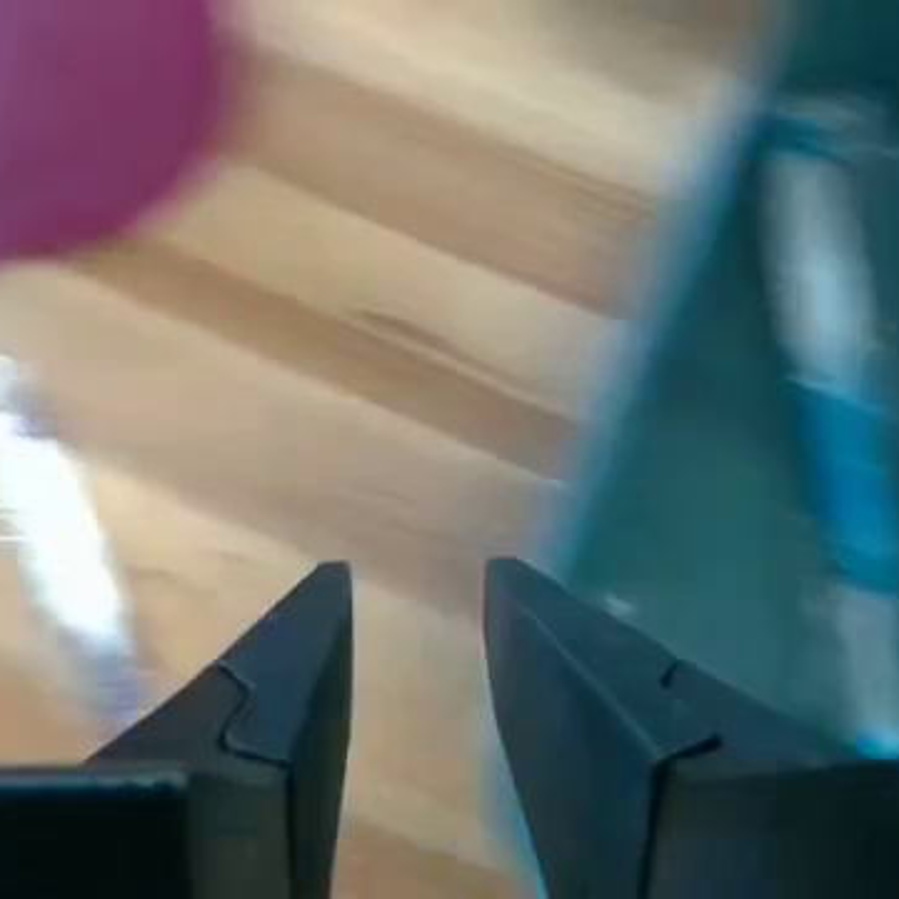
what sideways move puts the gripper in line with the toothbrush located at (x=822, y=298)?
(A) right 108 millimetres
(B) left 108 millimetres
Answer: (A) right 108 millimetres
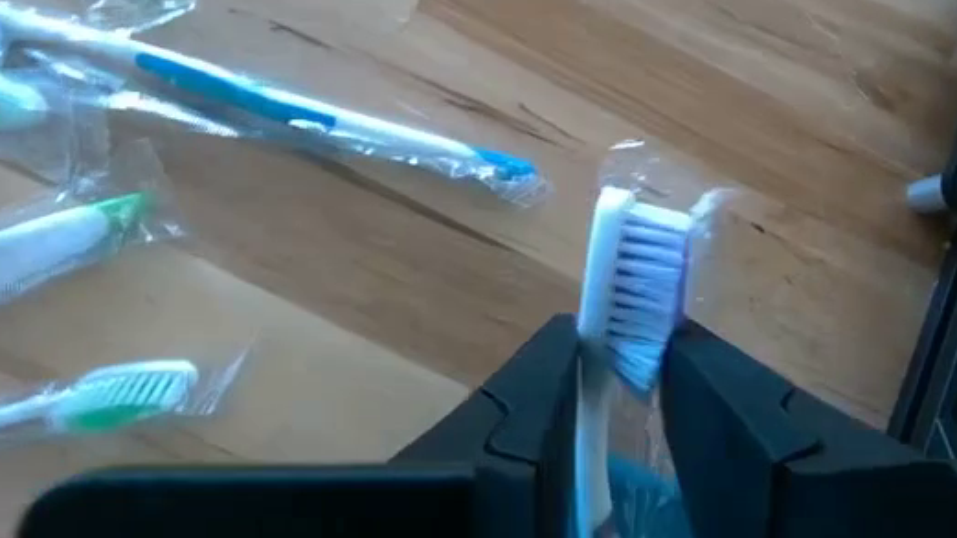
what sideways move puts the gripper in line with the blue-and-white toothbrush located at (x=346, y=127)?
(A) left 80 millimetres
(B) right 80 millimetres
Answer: (A) left 80 millimetres
